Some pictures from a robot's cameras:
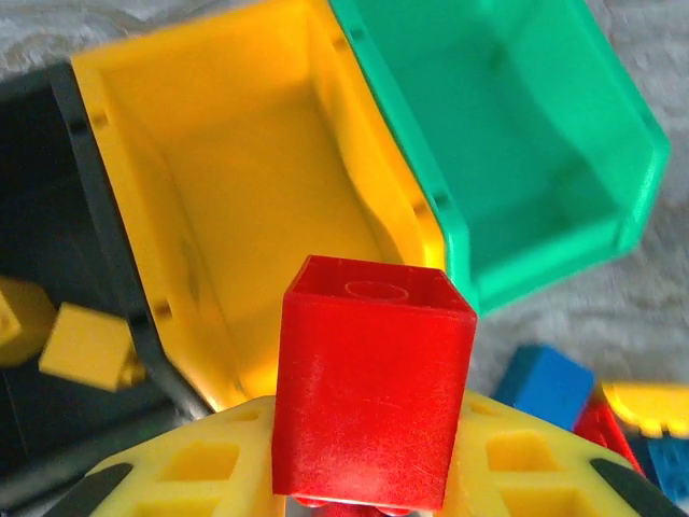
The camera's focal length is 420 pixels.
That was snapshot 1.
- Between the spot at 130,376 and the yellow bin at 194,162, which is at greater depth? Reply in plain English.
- That's the yellow bin at 194,162.
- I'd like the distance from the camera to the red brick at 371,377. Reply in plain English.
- It's roughly 6.4 cm from the lens.
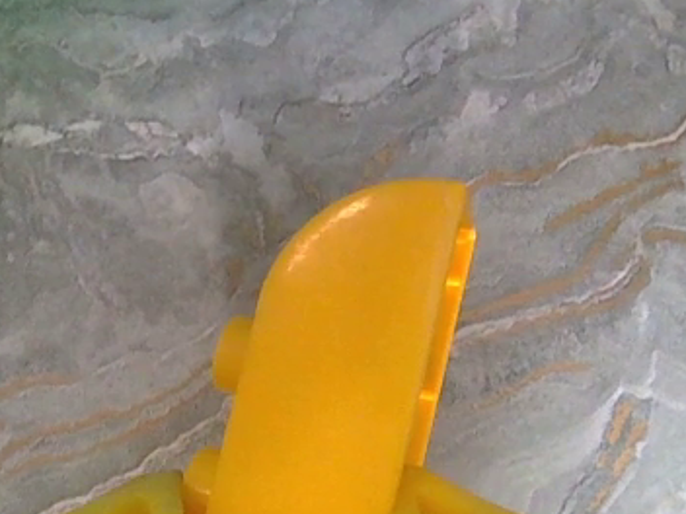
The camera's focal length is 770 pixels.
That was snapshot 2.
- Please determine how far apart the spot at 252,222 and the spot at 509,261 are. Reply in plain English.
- About 3.9 cm, straight-line.
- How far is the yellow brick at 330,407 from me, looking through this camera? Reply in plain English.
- 7.6 cm, roughly.
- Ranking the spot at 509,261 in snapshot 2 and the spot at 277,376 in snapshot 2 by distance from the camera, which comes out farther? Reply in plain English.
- The spot at 509,261 in snapshot 2 is the more distant one.
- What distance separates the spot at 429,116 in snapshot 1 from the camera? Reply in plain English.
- 27.4 cm or so.
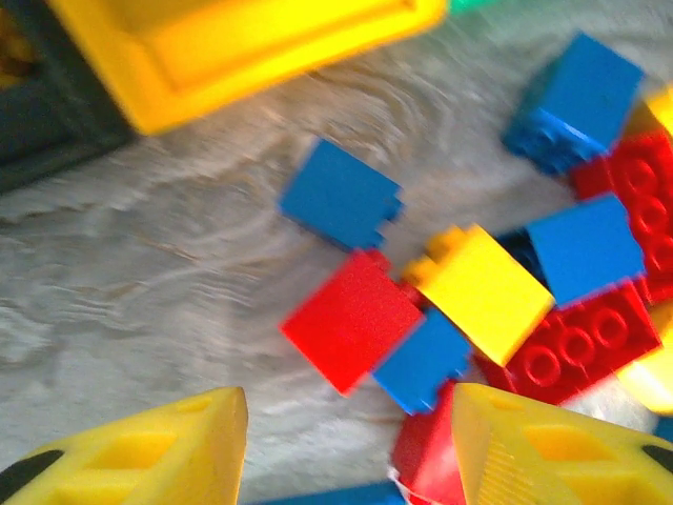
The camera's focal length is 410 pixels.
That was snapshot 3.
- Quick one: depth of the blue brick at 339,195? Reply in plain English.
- The camera is 15.7 cm from the blue brick at 339,195.
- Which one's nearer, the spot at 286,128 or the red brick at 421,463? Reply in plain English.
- It's the red brick at 421,463.
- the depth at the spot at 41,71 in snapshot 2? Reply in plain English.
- It's roughly 11.2 cm from the lens.
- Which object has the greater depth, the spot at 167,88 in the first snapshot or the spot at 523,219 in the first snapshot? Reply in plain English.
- The spot at 523,219 in the first snapshot is the more distant one.
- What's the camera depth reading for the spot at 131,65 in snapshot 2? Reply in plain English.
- The spot at 131,65 in snapshot 2 sits about 11.3 cm away.
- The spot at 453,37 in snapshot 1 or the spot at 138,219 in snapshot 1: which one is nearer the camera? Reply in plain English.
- Going with the spot at 138,219 in snapshot 1.
